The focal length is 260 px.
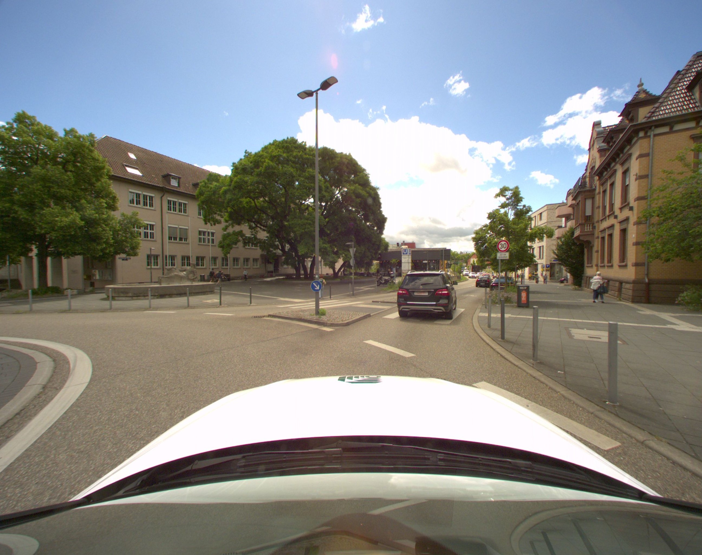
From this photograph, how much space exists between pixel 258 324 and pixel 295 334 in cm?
206

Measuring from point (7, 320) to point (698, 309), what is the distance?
1038 inches

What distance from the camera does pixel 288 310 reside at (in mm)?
11024

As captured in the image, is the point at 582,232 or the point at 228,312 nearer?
the point at 228,312

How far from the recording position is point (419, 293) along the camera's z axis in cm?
889

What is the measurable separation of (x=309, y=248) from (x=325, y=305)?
12.8m

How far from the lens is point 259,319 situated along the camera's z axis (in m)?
9.55

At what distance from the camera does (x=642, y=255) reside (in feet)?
44.7

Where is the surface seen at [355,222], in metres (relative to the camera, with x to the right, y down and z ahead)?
(-0.07, -5.56, 27.70)

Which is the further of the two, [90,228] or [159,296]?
[90,228]

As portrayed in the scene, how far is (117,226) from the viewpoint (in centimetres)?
2181

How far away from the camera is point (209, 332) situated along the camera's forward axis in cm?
729

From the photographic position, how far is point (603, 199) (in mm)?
19749

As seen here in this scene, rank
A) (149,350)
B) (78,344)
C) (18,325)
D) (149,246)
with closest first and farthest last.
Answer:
(149,350), (78,344), (18,325), (149,246)

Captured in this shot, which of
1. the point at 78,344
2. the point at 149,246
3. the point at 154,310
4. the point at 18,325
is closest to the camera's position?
the point at 78,344

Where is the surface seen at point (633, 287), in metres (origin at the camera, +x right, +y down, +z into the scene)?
(14.58, 0.60, 13.81)

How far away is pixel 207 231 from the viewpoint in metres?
36.9

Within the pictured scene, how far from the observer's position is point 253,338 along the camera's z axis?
6.61 metres

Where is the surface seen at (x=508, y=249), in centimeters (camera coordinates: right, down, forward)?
(730, -126, 1254)

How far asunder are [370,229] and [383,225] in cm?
262

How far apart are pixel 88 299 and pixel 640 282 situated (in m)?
30.9

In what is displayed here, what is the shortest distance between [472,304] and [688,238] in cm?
842

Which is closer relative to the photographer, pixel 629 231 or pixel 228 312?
pixel 228 312
